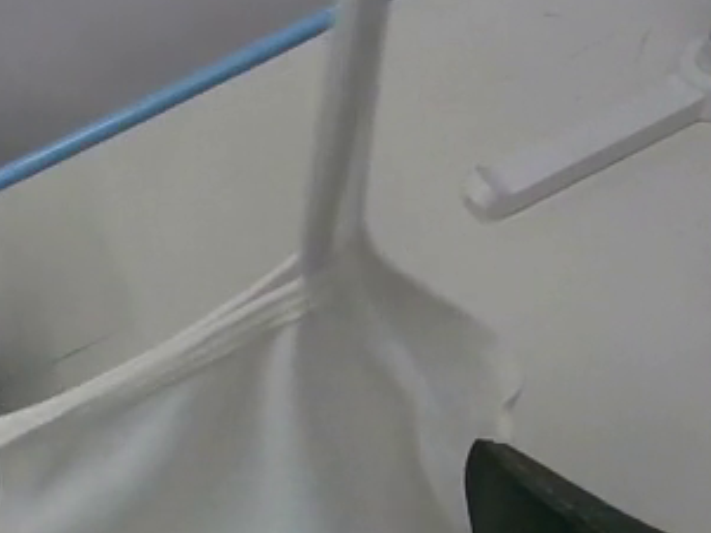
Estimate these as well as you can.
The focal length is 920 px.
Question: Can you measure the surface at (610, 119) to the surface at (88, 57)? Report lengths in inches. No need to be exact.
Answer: about 17 in

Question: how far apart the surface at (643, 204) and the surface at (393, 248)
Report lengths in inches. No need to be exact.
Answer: about 6 in

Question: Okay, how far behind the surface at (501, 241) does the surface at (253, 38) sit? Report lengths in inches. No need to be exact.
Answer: about 9 in

